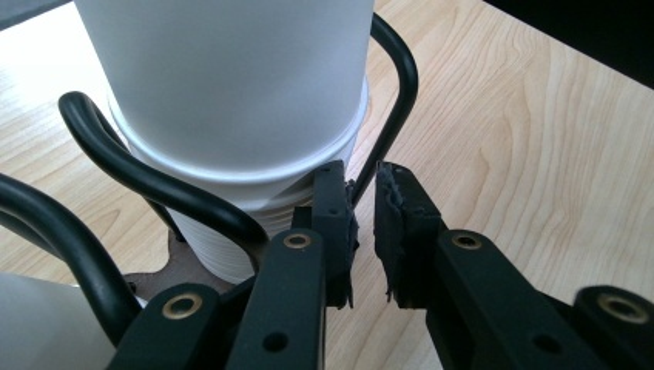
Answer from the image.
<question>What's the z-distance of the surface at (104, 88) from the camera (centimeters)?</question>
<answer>I'd estimate 24.0 cm.</answer>
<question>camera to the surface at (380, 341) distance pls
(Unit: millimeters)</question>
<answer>182 mm, roughly.</answer>
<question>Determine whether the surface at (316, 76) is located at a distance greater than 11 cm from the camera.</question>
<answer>no</answer>
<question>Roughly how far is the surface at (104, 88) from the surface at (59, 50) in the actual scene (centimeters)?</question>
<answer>Roughly 5.5 cm in a straight line.</answer>
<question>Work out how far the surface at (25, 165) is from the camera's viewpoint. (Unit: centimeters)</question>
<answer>Around 20.3 cm.</answer>
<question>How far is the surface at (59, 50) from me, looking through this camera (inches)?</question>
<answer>It's roughly 9.9 in from the lens.</answer>
